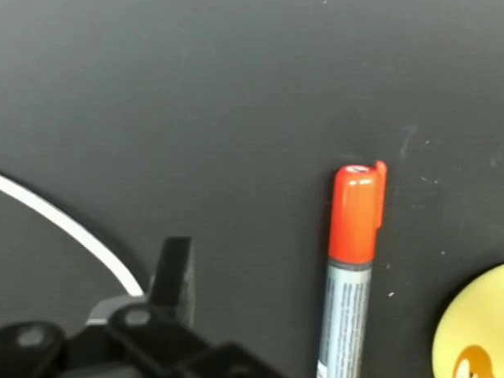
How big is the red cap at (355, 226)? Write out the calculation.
Real size ≈ 3.9 cm
Edge pixels: (352, 263), (361, 165)
Size in the image = √((361 - 352)² + (263 - 165)²) = 98 px
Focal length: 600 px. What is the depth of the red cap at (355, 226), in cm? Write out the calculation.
Distance = focal length × real size / size in the image = 600 × 3.9 / 98 = 23.9 cm
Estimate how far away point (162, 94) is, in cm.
22.8
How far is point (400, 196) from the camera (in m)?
0.247
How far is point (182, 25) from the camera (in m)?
0.221
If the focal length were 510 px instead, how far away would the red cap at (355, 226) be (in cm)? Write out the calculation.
Distance = focal length × real size / size in the image = 510 × 3.9 / 98 = 20.3 cm
